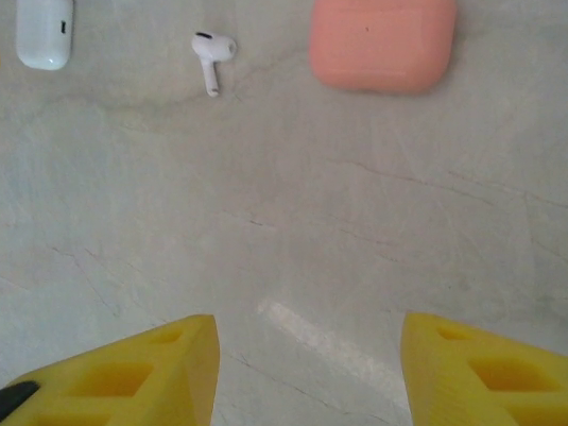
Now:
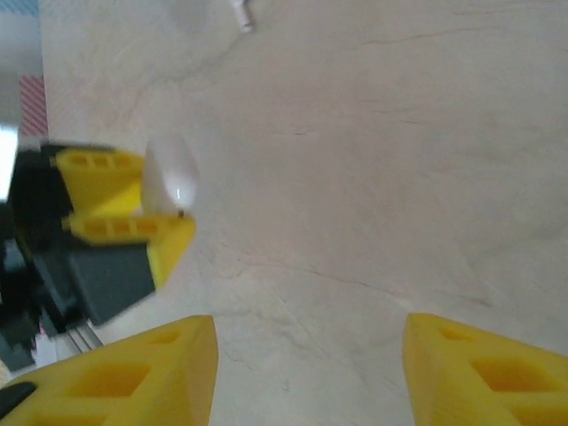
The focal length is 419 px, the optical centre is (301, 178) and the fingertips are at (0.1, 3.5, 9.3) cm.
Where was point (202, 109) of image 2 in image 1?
[135, 152]
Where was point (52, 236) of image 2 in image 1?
out of view
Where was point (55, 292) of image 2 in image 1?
out of view
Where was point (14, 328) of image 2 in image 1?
out of view
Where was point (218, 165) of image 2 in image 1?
[145, 219]
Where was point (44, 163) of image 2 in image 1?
out of view
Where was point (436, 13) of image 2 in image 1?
[430, 164]
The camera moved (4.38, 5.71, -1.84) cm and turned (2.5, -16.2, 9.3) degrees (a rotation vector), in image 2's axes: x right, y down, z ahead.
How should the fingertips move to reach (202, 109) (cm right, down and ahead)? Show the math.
Match in image 1: (135, 152)
Lens distortion: small
Corrected for the turn = (135, 152) rotated by (-2.5, 16.2, -9.3) degrees = (260, 188)
Shift in y = 188 - 109 = 79 px
Pixels from centre = 188 - 178 = 10 px
Depth = (focal length * move down - pixels from centre * move ahead) / shift = (419 * 5.71 - 10 * (-1.84)) / 79 = (2392.49 - (-18.4)) / 79 = 2410.89 / 79 = 30.5 cm
Right of the camera = (x - centre x) * depth / focal length = (202 - 301) * 30.5 / 419 = -7.2 cm
Down from the camera = (y - centre y) * depth / focal length = (109 - 178) * 30.5 / 419 = -5.0 cm
From the fingertips = (right, down, depth) - fingertips = (-7.2, -5.0, 30.5) - (0.1, 3.5, 9.3) = (-7.3, -8.5, 21.2) cm
Is that point where the fingertips would close? no
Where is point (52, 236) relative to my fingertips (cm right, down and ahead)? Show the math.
Match in image 1: out of view, so can't triangulate
Estimated depth ≈ 18.2 cm
Right of the camera ≈ -11.0 cm
Down from the camera ≈ 2.5 cm
From the fingertips = (right, down, depth) - fingertips = (-11.0, 2.5, 18.2) - (0.1, 3.5, 9.3) = (-11.1, -1.0, 8.9) cm
Is that point where the fingertips would close? no
